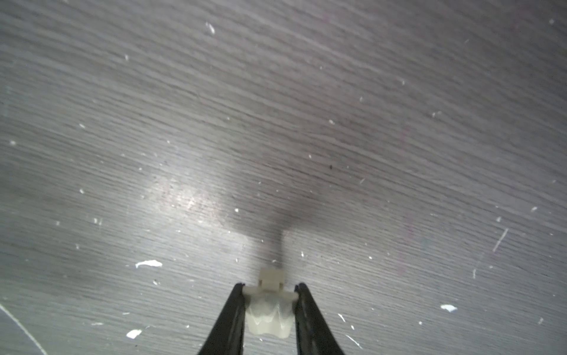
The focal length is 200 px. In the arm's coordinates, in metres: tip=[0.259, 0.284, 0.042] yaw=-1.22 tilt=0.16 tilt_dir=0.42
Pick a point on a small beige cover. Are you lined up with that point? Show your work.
Small beige cover: at (267, 314)
Spot straight below the gripper: (268, 293)
Error right in the picture ≈ 0.000 m
Error up in the picture ≈ -0.005 m
Picture right, in the arm's axes = (cos(yaw), sin(yaw)) = (cos(-1.22), sin(-1.22)) = (0.344, -0.939)
Picture up, in the arm's axes = (-sin(yaw), cos(yaw)) = (0.939, 0.344)
Move = error right × picture right + error up × picture up = 0.000 × (0.344, -0.939) + (-0.005) × (0.939, 0.344) = (-0.005, -0.002) m
Target = tip + move = (0.259, 0.284) + (-0.005, -0.002) = (0.254, 0.282) m
Length of the move = √((-0.005)² + (-0.002)²) = 0.005 m
Lined up (within 0.02 m)? 0.005 < 0.02, so yes
